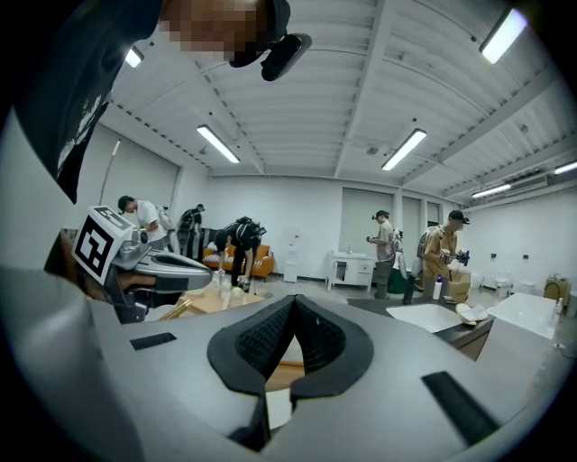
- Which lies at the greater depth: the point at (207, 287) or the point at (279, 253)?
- the point at (279, 253)
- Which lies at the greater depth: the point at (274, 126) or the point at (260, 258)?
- the point at (260, 258)
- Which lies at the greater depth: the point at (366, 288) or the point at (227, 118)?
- the point at (366, 288)
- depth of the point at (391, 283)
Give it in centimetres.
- 253 cm
